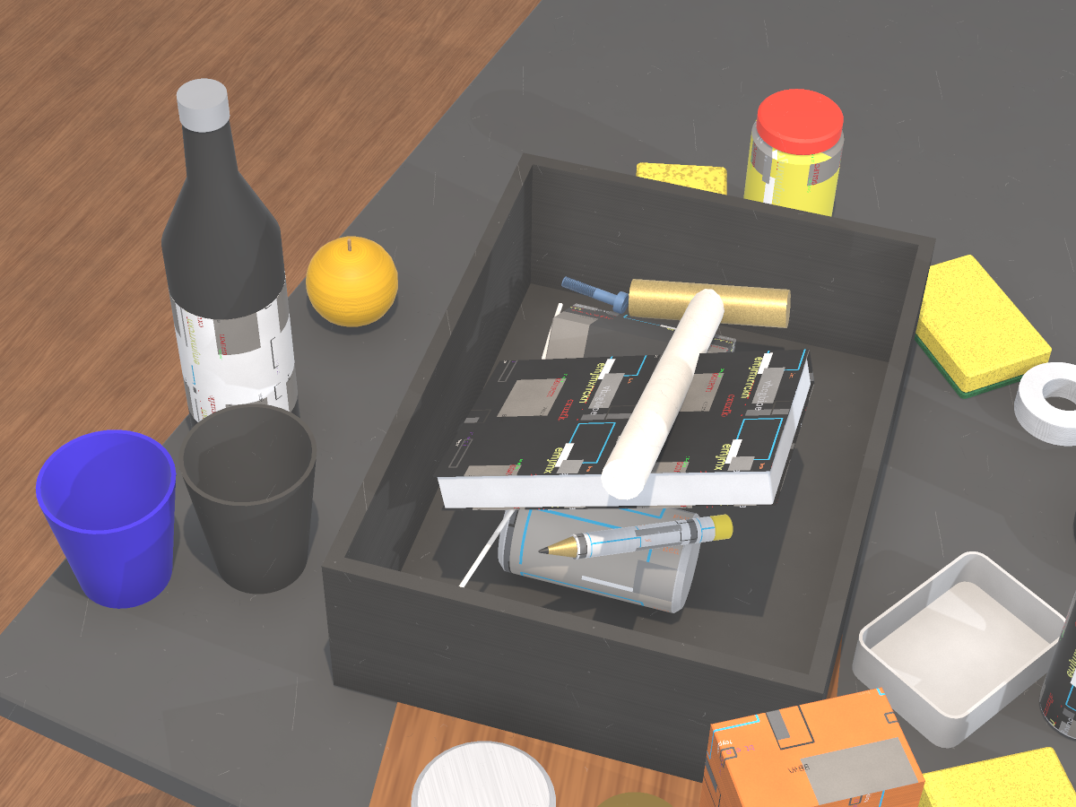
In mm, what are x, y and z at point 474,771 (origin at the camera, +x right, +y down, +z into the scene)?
(-37, 217, 1163)

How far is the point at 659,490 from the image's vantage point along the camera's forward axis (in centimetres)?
116.1

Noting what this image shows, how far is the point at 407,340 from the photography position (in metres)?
1.461

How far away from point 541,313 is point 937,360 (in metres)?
0.295

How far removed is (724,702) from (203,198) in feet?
1.441

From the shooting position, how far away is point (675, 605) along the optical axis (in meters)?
1.255

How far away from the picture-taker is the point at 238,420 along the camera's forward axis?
1.274 m

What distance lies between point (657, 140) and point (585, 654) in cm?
60.9

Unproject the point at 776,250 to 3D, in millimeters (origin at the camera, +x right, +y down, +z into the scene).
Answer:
(170, -109, 1403)

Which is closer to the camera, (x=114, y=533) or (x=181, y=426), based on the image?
(x=114, y=533)

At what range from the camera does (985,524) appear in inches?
53.07

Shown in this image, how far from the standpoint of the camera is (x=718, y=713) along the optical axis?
114.5 cm

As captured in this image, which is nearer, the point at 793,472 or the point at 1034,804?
the point at 1034,804

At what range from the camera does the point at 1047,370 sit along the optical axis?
142.3cm

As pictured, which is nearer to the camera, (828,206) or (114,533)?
(114,533)

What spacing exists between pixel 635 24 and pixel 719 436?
2.179ft

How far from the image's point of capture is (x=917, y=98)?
1671mm
